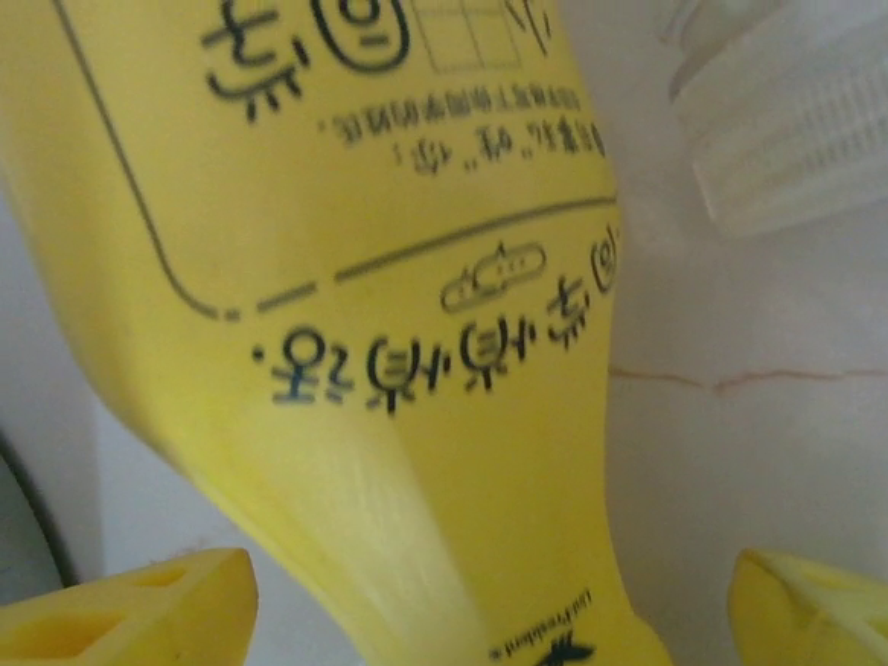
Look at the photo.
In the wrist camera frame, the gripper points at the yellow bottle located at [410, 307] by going up.
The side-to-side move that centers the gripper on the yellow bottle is 7 mm left.
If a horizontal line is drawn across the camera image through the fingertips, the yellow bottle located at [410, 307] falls above it.
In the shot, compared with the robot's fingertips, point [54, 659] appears lower.
